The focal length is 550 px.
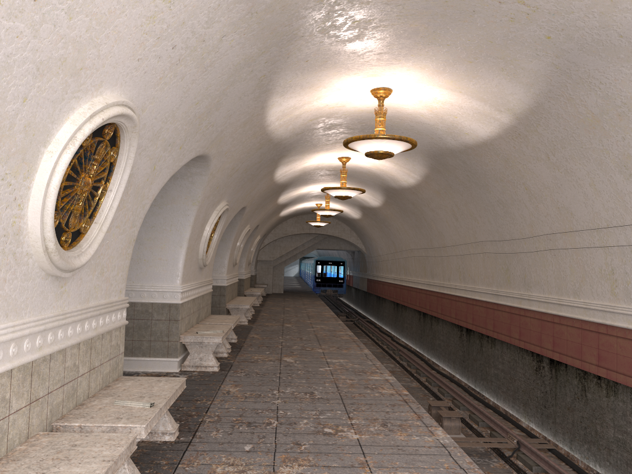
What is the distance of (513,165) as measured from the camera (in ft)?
26.5

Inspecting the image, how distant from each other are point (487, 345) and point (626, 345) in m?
4.83

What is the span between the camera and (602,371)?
7.00 m

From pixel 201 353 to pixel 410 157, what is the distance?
18.4ft

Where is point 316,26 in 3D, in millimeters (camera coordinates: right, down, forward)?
(9, -1937, 5031)

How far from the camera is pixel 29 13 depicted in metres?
2.31

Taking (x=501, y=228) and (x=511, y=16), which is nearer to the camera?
(x=511, y=16)

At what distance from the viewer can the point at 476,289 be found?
1166 centimetres

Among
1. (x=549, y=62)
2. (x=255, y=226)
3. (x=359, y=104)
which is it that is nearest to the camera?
(x=549, y=62)

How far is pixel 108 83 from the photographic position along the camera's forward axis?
3.29m

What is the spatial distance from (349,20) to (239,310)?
9941 millimetres

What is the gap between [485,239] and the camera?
35.3ft

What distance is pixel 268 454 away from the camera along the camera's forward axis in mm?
4584

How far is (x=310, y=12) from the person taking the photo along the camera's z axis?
4.70 meters

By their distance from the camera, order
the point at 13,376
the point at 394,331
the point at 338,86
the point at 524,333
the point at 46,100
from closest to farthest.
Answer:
the point at 46,100
the point at 13,376
the point at 338,86
the point at 524,333
the point at 394,331

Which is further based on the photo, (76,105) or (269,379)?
(269,379)

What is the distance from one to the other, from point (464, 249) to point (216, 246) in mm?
5419

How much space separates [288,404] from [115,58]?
432 cm

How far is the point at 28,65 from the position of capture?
2499 mm

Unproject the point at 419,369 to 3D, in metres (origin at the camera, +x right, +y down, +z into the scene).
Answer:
(2.67, 3.42, 14.15)

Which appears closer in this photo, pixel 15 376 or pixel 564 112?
pixel 15 376

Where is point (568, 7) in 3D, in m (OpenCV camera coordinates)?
(2.11, -1.92, 4.58)

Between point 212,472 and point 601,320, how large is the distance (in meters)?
5.35
